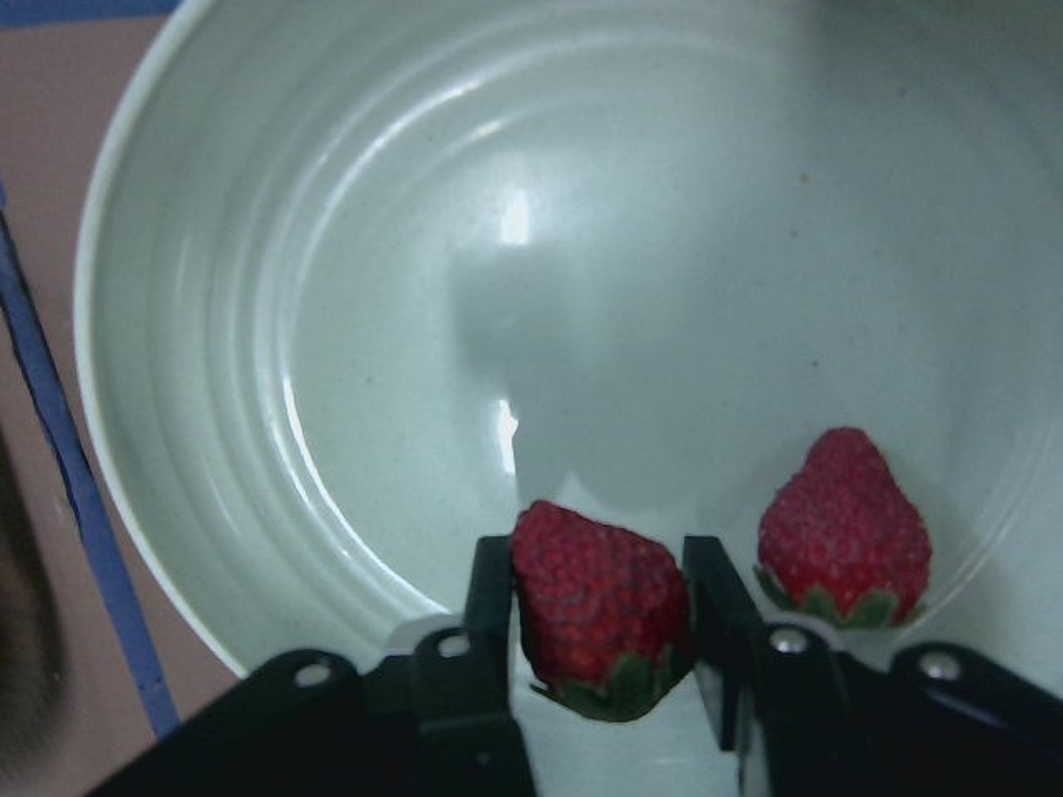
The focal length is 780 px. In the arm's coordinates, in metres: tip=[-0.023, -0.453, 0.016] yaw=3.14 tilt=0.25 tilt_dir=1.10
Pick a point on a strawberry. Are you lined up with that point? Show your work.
Strawberry: pixel (602, 603)
Spot straight below the gripper: (600, 584)
Gap right in the image ≈ 0.002 m
Gap up in the image ≈ 0.015 m (as if seen from straight overhead; perspective puts the point's pixel below the landing spot)
Image right, in the arm's axes = (cos(yaw), sin(yaw)) = (cos(3.14), sin(3.14)) = (-1.000, 0.002)
Image up, in the arm's axes = (-sin(yaw), cos(yaw)) = (-0.002, -1.000)
Move = gap right × image right + gap up × image up = 0.002 × (-1.000, 0.002) + 0.015 × (-0.002, -1.000) = (-0.002, -0.015) m
Target = tip + move = (-0.023, -0.453) + (-0.002, -0.015) = (-0.025, -0.468) m
Distance to move = √((-0.002)² + (-0.015)²) = 0.015 m
Lined up (within 0.02 m)? 0.015 < 0.02, so yes
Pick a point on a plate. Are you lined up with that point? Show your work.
Plate: pixel (615, 316)
Spot straight below the gripper: (600, 584)
Gap right in the image ≈ 0.002 m
Gap up in the image ≈ 0.054 m
Image right, in the arm's axes = (cos(yaw), sin(yaw)) = (cos(3.14), sin(3.14)) = (-1.000, 0.002)
Image up, in the arm's axes = (-sin(yaw), cos(yaw)) = (-0.002, -1.000)
Move = gap right × image right + gap up × image up = 0.002 × (-1.000, 0.002) + 0.054 × (-0.002, -1.000) = (-0.002, -0.054) m
Target = tip + move = (-0.023, -0.453) + (-0.002, -0.054) = (-0.025, -0.507) m
Distance to move = √((-0.002)² + (-0.054)²) = 0.054 m
Lined up (within 0.02 m)? 0.054 ≥ 0.02, so no
